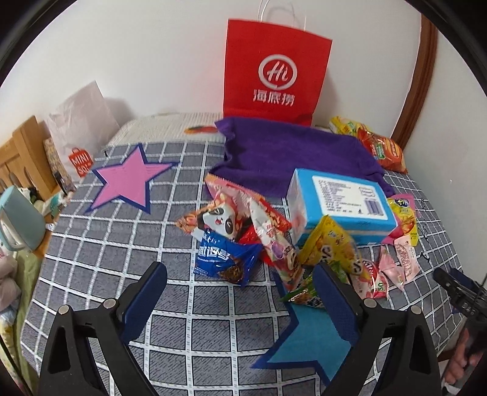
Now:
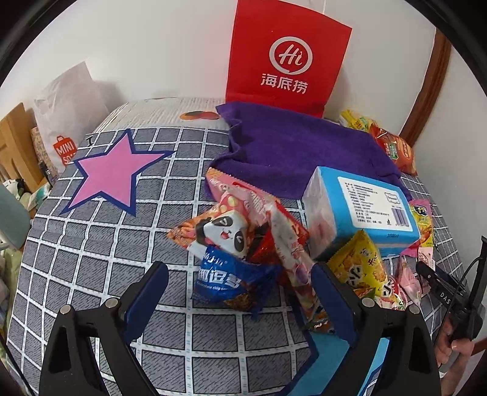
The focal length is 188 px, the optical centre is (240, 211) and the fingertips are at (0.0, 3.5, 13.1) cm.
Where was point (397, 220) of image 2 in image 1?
[370, 210]
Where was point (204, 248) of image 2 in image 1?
[203, 231]
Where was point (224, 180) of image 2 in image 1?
[219, 182]
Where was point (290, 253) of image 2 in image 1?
[266, 233]
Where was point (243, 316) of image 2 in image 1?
[234, 287]
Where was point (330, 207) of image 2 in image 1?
[303, 200]
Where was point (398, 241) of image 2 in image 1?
[374, 229]
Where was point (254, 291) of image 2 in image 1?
[242, 265]
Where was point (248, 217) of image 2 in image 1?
[236, 208]
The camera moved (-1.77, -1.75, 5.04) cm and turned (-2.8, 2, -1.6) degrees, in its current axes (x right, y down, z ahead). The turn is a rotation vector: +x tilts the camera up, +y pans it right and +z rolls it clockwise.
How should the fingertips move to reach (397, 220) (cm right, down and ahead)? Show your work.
In image 1: (370, 210)
Lens distortion: too large to triangulate
Estimated depth ≈ 16.0 cm
Right of the camera ≈ 18.3 cm
Down from the camera ≈ 1.0 cm
Offset = (right, down, depth) - fingertips = (18.3, 1.0, 16.0) - (0.0, 3.5, 13.1) = (18.3, -2.5, 2.9) cm
Would closing now pinch that exact spot? no
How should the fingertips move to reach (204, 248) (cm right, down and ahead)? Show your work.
In image 1: (203, 231)
Lens distortion: small
Without the rotation = (203, 231) rotated by (2.8, -2, 1.6) degrees = (196, 221)
Disparity in y = 221 - 248 = -27 px
Pixels from centre = 221 - 211 = 10 px
Depth = (focal length × move down - pixels from centre × move ahead) / disparity = (188 × (-1.75) - 10 × 5.04) / (-27) = (-329 - 50.4) / (-27) = -379.4 / (-27) = 14.1 cm
Right of the camera = (x - centre x) × depth / focal length = (204 - 240) × 14.1 / 188 = -2.7 cm
Down from the camera = (y - centre y) × depth / focal length = (248 - 211) × 14.1 / 188 = 2.8 cm
Offset = (right, down, depth) - fingertips = (-2.7, 2.8, 14.1) - (0.0, 3.5, 13.1) = (-2.7, -0.7, 1.0) cm
Would closing now pinch that exact spot? maybe
